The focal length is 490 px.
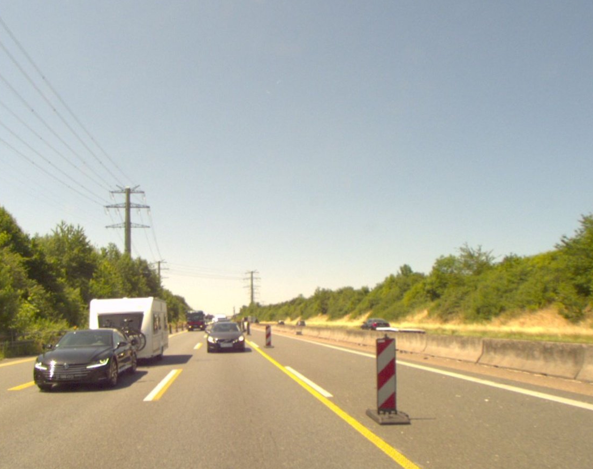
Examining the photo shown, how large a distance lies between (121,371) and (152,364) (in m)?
4.99

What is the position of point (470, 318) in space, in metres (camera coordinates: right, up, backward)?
(19.24, -10.12, -59.24)

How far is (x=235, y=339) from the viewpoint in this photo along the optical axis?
75.1 feet

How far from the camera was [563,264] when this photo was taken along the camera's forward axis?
4839cm

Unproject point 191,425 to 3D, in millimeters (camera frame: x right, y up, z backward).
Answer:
(-1662, -2963, -7048)

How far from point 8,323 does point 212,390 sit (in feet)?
65.1

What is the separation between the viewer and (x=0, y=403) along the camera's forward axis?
9.11 meters

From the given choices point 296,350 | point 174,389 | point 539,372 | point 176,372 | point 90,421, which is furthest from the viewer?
point 296,350

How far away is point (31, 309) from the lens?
2850 centimetres

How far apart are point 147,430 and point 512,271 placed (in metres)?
57.3

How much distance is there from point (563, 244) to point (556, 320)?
23.2 feet

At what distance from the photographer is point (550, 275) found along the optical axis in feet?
170

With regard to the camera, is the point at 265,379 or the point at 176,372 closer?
the point at 265,379

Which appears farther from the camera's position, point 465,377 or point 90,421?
point 465,377

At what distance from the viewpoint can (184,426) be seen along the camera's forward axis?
701 cm

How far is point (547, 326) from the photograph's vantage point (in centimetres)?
4533

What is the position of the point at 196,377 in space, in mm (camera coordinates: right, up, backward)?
(-2926, -4067, -13234)

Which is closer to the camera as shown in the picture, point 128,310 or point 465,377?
point 465,377

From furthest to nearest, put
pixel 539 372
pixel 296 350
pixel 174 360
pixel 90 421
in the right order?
pixel 296 350
pixel 174 360
pixel 539 372
pixel 90 421

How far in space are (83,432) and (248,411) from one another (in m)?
2.88

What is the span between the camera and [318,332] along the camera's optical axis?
3872 centimetres

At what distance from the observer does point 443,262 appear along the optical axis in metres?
78.2

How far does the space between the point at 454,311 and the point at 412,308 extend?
15910mm
